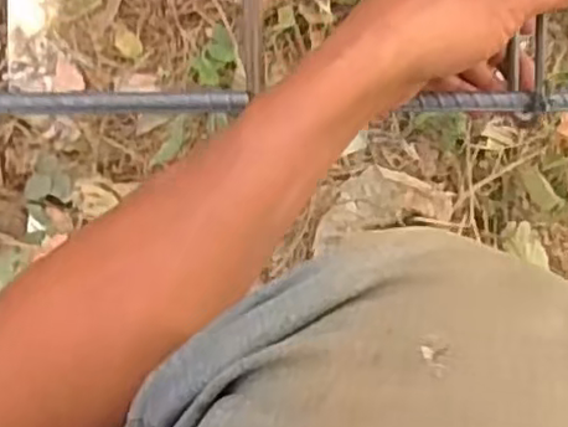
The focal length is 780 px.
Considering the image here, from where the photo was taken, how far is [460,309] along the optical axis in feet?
0.59

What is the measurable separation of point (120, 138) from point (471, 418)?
419 millimetres

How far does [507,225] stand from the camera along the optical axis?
1.856 feet

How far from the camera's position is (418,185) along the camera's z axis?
56.3 centimetres

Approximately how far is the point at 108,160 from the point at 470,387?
16.35 inches

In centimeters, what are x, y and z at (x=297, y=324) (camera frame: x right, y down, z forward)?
(0.4, 3.0, 21.4)

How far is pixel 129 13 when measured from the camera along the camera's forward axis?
1.768ft

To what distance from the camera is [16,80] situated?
0.54m

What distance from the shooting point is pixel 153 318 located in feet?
1.00

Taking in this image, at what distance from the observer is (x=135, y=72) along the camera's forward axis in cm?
54.2

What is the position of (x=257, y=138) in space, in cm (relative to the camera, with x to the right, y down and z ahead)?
(-1.1, -3.2, 33.0)

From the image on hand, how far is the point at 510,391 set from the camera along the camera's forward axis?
16.7cm

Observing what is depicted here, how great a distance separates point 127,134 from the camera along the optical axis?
1.787ft

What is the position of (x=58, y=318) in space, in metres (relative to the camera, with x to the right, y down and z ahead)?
(-0.084, 0.039, 0.294)

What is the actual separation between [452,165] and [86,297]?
0.34m
